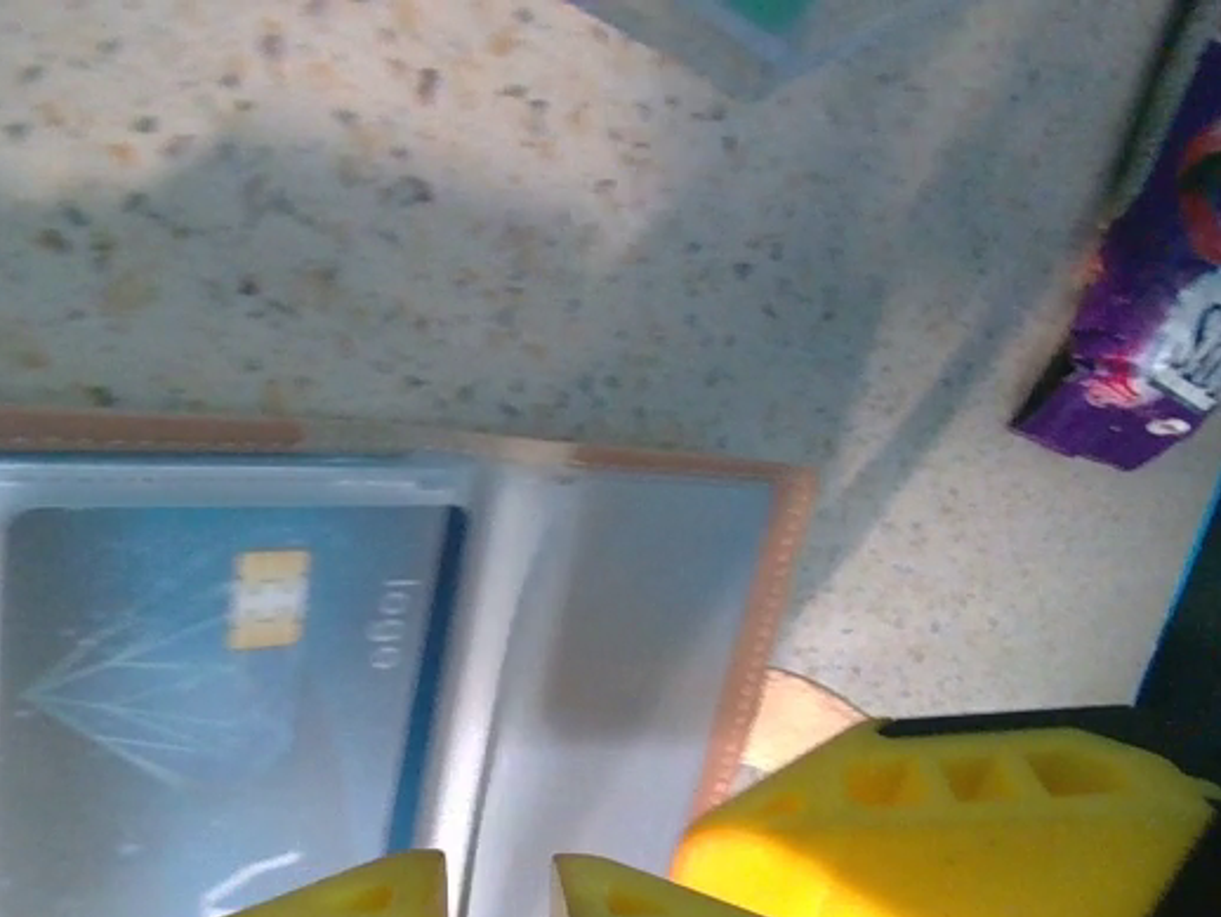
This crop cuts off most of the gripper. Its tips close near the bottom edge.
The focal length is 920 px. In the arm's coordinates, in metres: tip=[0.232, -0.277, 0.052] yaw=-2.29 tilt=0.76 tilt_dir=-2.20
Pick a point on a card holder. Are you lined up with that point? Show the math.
Card holder: pixel (614, 588)
Where the gripper would land if lowered straight down: (341, 779)
Error right in the picture: about 0.052 m
Error up in the picture: about 0.009 m
Picture right, in the arm's axes = (cos(yaw), sin(yaw)) = (cos(-2.29), sin(-2.29)) = (-0.659, -0.752)
Picture up, in the arm's axes = (-sin(yaw), cos(yaw)) = (0.752, -0.659)
Move = error right * picture right + error up * picture up = 0.052 * (-0.659, -0.752) + 0.009 * (0.752, -0.659) = (-0.028, -0.045) m
New position = tip + move = (0.232, -0.277) + (-0.028, -0.045) = (0.204, -0.322) m
Length of the move = sqrt((-0.028)^2 + (-0.045)^2) = 0.053 m
Lined up (within 0.02 m)? 0.053 >= 0.02, so no
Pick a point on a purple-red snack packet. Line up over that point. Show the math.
Purple-red snack packet: pixel (1149, 364)
Where the gripper would land if lowered straight down: (341, 779)
Error right in the picture: about 0.259 m
Error up in the picture: about 0.018 m
Picture right, in the arm's axes = (cos(yaw), sin(yaw)) = (cos(-2.29), sin(-2.29)) = (-0.659, -0.752)
Picture up, in the arm's axes = (-sin(yaw), cos(yaw)) = (0.752, -0.659)
Move = error right * picture right + error up * picture up = 0.259 * (-0.659, -0.752) + 0.018 * (0.752, -0.659) = (-0.157, -0.207) m
New position = tip + move = (0.232, -0.277) + (-0.157, -0.207) = (0.075, -0.484) m
Length of the move = sqrt((-0.157)^2 + (-0.207)^2) = 0.260 m
Already lined up (within 0.02 m)? 0.260 >= 0.02, so no
